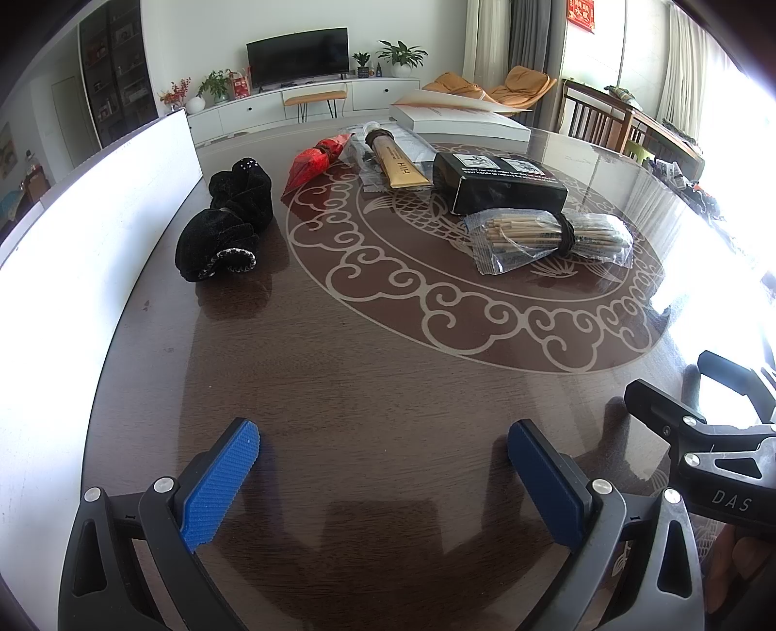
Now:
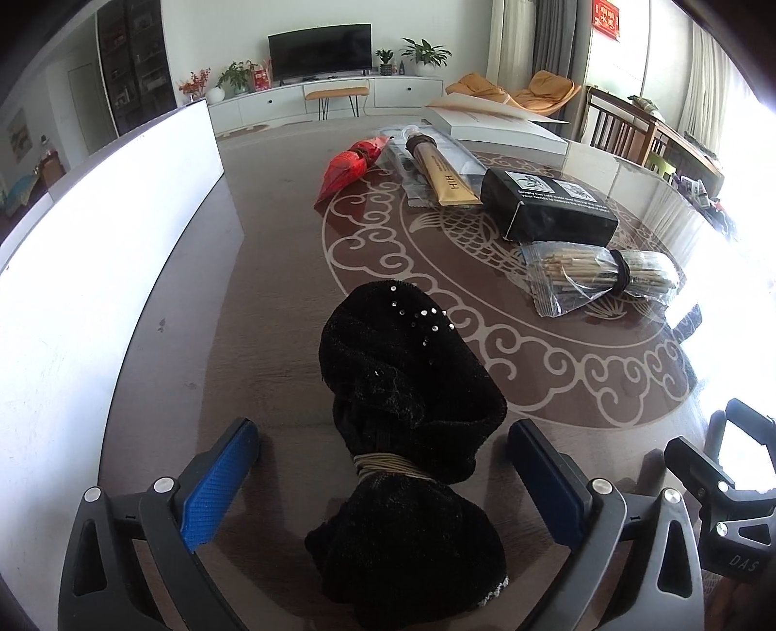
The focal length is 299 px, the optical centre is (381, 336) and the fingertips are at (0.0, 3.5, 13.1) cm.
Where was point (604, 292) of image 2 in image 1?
[549, 252]
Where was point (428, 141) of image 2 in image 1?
[385, 135]
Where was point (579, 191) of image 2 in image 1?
[527, 167]
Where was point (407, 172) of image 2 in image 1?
[365, 163]
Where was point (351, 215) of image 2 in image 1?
[313, 203]
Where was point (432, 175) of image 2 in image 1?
[386, 163]
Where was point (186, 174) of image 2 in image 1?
[165, 180]
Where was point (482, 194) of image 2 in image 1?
[433, 178]
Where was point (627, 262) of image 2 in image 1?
[572, 223]
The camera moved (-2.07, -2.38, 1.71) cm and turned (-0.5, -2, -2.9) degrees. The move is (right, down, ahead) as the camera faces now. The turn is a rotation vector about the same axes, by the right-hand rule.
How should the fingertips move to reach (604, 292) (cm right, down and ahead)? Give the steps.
Same point in image 1: (549, 252)
Lens distortion: too large to triangulate
Depth by eye ~ 14.8 cm
Right of the camera ~ 14.1 cm
Down from the camera ~ -2.7 cm
From the fingertips = (right, down, depth) - fingertips = (14.1, -2.7, 14.8) - (0.0, 3.5, 13.1) = (14.1, -6.2, 1.7) cm
Would closing now pinch that exact spot? no
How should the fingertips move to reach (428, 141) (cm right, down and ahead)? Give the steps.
Same point in image 1: (385, 135)
Lens distortion: too large to triangulate
Depth by eye ~ 23.4 cm
Right of the camera ~ 4.4 cm
Down from the camera ~ -18.2 cm
From the fingertips = (right, down, depth) - fingertips = (4.4, -18.2, 23.4) - (0.0, 3.5, 13.1) = (4.4, -21.7, 10.3) cm
Would closing now pinch that exact spot? no
